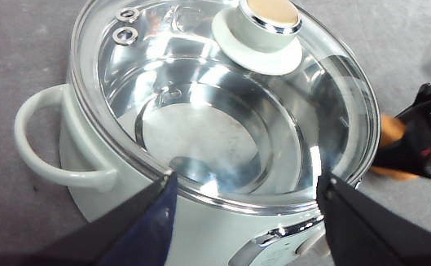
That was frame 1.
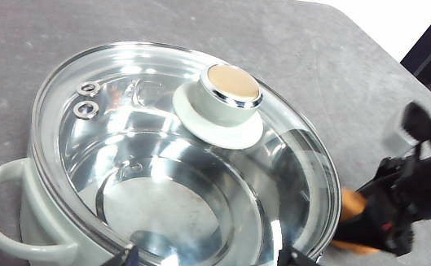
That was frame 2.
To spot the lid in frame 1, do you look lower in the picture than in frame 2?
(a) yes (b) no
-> b
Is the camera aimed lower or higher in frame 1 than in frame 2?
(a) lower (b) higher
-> a
